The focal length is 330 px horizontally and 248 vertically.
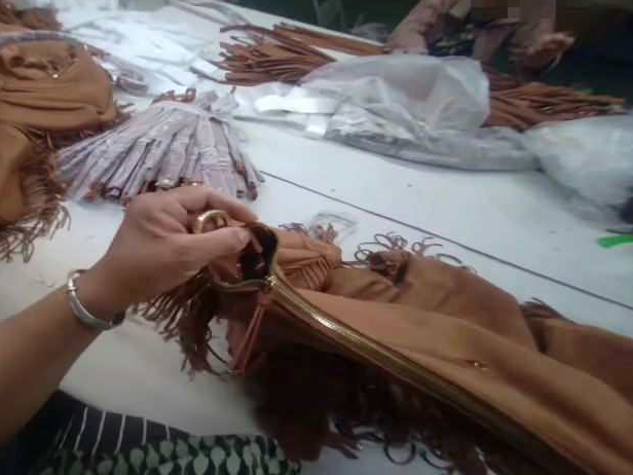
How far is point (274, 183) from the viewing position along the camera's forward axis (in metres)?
0.711

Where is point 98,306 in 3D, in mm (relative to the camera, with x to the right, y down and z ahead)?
(-130, 59, 172)

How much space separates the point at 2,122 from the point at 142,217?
2.150 ft

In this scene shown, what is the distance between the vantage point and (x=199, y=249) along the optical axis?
183 mm

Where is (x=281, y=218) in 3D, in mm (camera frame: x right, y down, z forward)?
(-72, -52, 683)

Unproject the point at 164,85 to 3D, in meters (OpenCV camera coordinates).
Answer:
(-0.402, -0.566, 0.807)

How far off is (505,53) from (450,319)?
5.117 feet

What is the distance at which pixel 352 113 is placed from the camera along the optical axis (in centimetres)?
92.9

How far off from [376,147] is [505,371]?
0.734 m

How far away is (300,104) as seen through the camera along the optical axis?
0.959m

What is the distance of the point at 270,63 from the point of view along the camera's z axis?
96.1cm

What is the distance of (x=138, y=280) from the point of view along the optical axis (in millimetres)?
170

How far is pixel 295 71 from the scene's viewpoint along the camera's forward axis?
0.975 m

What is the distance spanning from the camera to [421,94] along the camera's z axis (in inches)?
35.69

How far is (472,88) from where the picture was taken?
2.963ft
